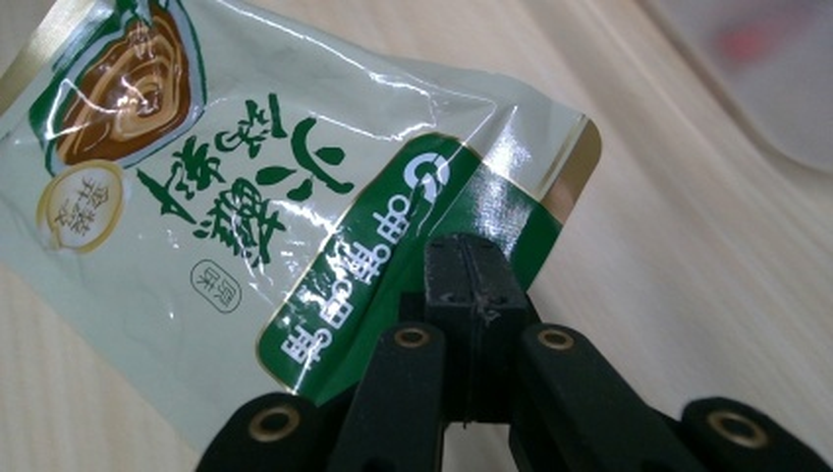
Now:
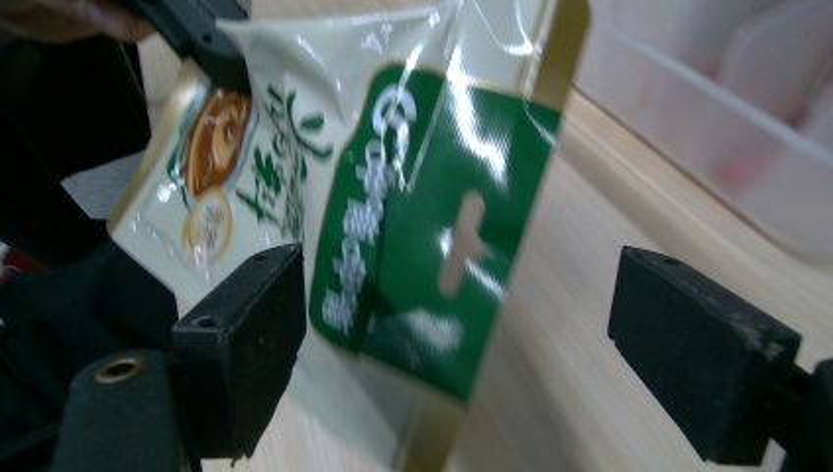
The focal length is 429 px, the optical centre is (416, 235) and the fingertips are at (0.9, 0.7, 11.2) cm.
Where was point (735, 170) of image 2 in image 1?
[743, 37]
